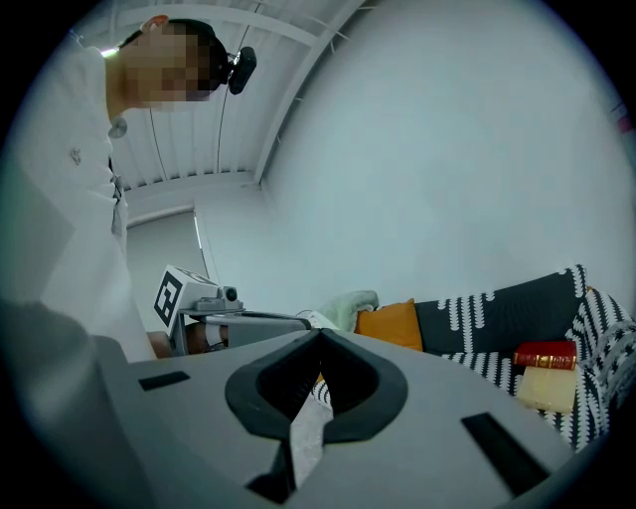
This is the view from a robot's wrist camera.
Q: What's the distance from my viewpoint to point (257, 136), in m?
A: Approximately 1.58 m
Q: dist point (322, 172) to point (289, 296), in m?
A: Approximately 1.49 m
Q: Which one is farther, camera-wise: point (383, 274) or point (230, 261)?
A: Point (230, 261)
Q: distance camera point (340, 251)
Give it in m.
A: Approximately 1.28 m
